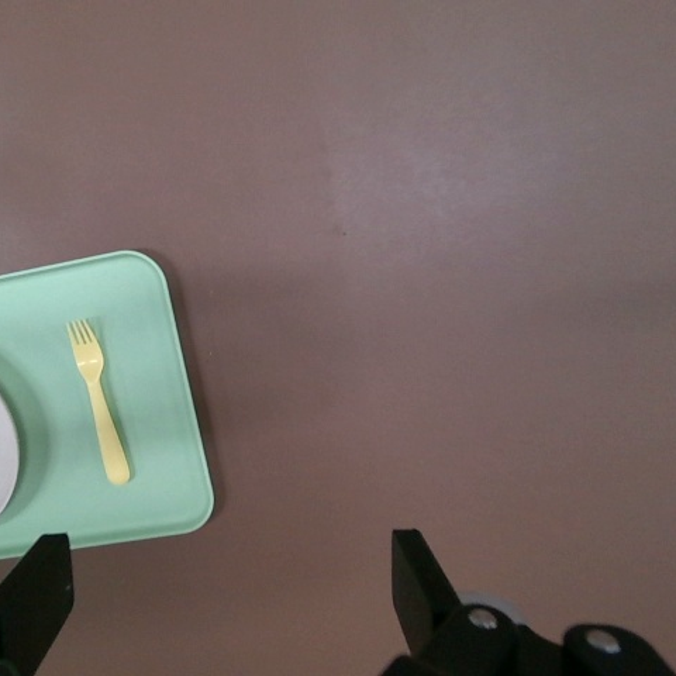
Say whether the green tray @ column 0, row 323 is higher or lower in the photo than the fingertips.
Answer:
Higher
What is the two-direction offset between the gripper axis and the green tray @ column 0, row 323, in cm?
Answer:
Left 23.0 cm, up 3.6 cm
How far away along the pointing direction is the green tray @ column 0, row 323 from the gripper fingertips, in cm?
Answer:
~34.0 cm
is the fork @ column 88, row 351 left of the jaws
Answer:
Yes
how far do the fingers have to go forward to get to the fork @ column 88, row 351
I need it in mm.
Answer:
~333 mm
